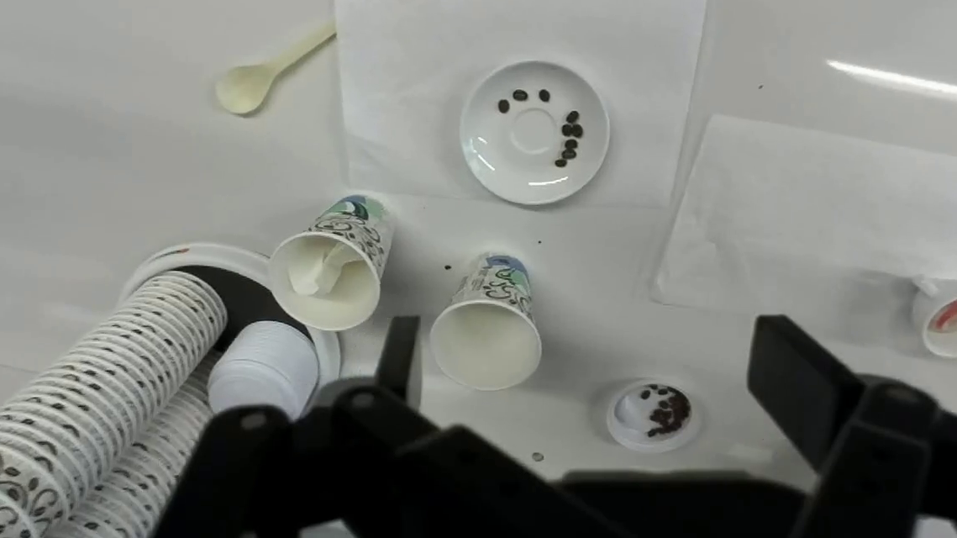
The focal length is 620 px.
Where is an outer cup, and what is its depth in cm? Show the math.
Pixel: (485, 334)
Endpoints: (471, 269), (494, 389)
Apparent size = √((494 - 471)² + (389 - 269)²) = 122 px
Actual size ≈ 10.5 cm
Distance from the camera = focal length × actual size / apparent size = 620 × 10.5 / 122 = 53.4 cm
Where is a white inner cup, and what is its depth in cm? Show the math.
Pixel: (335, 310)
Endpoints: (270, 281), (379, 281)
Apparent size = 379 - 270 = 109 px
Actual size ≈ 8.7 cm
Distance from the camera = focal length × actual size / apparent size = 620 × 8.7 / 109 = 49.5 cm
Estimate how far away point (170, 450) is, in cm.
54.1
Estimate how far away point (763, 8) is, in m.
0.45
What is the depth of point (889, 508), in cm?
8.1
